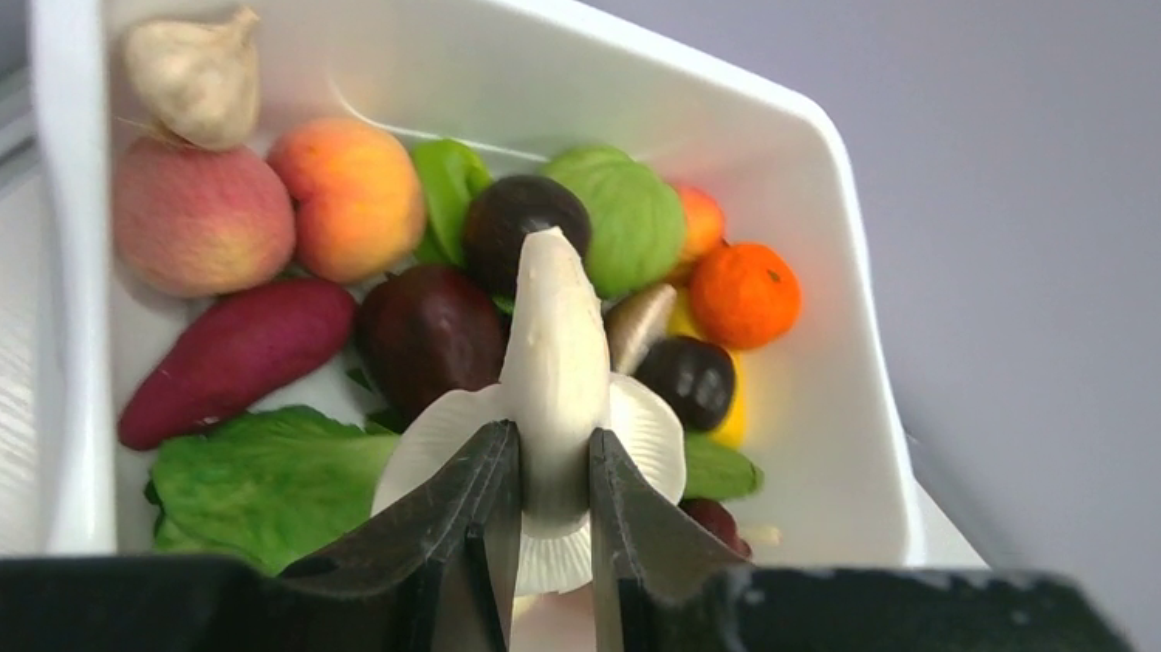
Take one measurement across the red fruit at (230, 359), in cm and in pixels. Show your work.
Actual size ≈ 4.2 cm
Edges: (204, 313), (254, 400)
Apparent size = sqrt((254 - 204)^2 + (400 - 313)^2) = 100 px
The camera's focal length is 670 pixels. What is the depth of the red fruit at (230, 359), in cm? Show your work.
Depth = focal length * actual size / apparent size = 670 * 4.2 / 100 = 28.1 cm
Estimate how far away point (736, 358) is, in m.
0.484
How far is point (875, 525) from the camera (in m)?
0.411
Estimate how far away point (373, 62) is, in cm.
30.4
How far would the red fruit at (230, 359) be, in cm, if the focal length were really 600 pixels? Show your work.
Depth = focal length * actual size / apparent size = 600 * 4.2 / 100 = 25.2 cm
